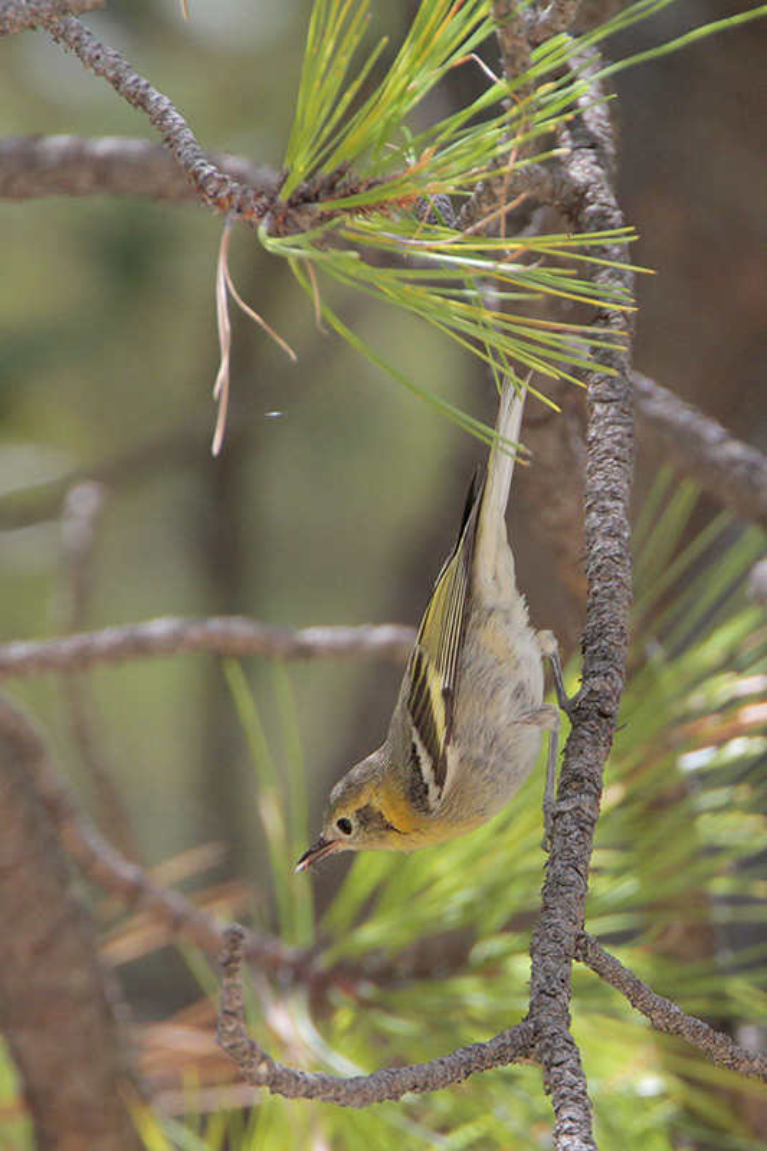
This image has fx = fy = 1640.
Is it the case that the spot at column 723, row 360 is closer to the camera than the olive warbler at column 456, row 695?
Nope.

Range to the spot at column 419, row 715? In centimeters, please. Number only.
39.1

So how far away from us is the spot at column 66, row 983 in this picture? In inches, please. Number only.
17.4

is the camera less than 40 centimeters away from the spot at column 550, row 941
Yep.

